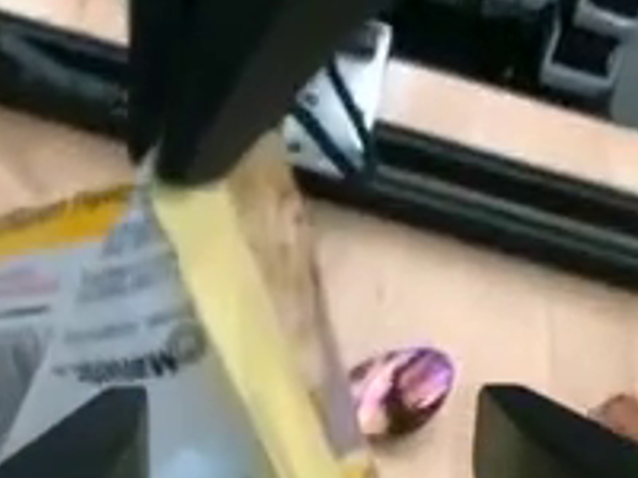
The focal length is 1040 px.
Input: For the log: distance between the spot at pixel (43,55) and the spot at pixel (59,307)?
A: 31.2 cm
B: 46.4 cm
Output: B: 46.4 cm
Input: Which is more close to camera, the packet at (205,434) or the spot at pixel (368,310)?
A: the spot at pixel (368,310)
B: the packet at (205,434)
Output: B: the packet at (205,434)
Input: Estimate the distance between the camera and the spot at pixel (59,307).
A: 32.8 cm
B: 16.5 cm
C: 8.3 cm
Output: B: 16.5 cm
Input: In terms of distance to the camera, which is greater: the spot at pixel (553,208) or the spot at pixel (266,250)?
A: the spot at pixel (266,250)
B: the spot at pixel (553,208)
Output: B: the spot at pixel (553,208)
Input: Taking depth into account, what's the distance between the spot at pixel (553,208) and the packet at (205,434)?
A: 286.9 cm
B: 51.6 cm
C: 91.4 cm
D: 162.0 cm
Output: B: 51.6 cm
Input: Work out how far the spot at pixel (59,291) is from the spot at pixel (454,224).
A: 21.2 cm
B: 99.2 cm
C: 9.8 cm
D: 45.8 cm
Output: D: 45.8 cm
Input: From the camera, how far is the spot at pixel (43,55)?
A: 100.3 cm
B: 59.6 cm
Output: B: 59.6 cm
Input: Based on this photo, what's the distance between the spot at pixel (266,250) and the spot at pixel (368,310)?
A: 18.4 cm
B: 8.5 cm
C: 39.8 cm
D: 86.3 cm
Output: C: 39.8 cm
